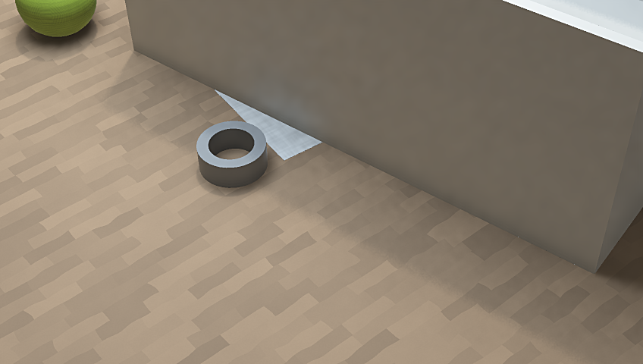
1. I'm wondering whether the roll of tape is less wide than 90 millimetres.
Yep.
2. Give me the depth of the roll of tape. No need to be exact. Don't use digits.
Six hundred eighty millimetres.
